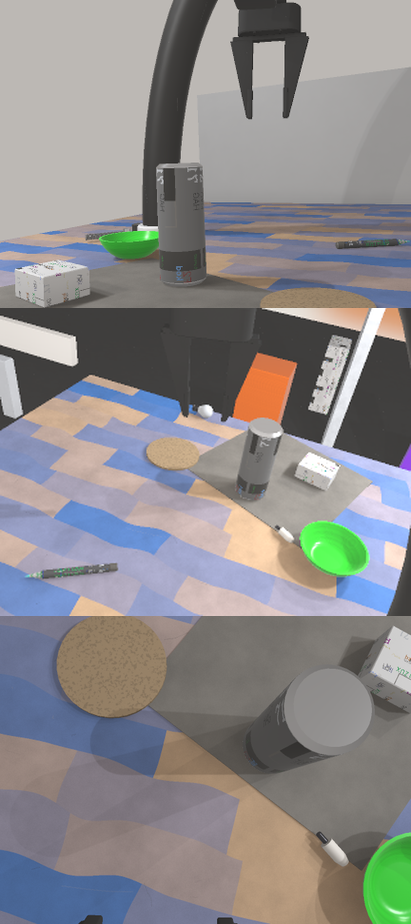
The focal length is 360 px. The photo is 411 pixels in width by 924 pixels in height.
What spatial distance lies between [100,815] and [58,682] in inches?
5.03

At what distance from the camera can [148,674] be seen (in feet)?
1.075

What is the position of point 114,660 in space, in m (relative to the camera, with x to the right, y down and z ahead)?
(-0.083, -0.100, 0.326)

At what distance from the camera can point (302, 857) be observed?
12.96 inches

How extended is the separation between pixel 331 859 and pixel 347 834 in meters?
0.027

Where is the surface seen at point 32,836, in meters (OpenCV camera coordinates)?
(-0.150, 0.058, 0.311)

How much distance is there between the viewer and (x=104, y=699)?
0.322m

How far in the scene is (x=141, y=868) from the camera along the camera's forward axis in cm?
31.6

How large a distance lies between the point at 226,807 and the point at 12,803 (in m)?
0.188

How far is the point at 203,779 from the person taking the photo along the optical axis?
12.93 inches

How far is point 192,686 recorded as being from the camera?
13.15 inches

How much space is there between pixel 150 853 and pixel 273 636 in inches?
9.24

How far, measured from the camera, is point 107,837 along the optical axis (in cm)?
31.6

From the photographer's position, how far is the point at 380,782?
0.340 meters

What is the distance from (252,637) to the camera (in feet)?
1.127

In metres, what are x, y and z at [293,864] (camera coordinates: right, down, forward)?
(0.079, 0.085, 0.328)
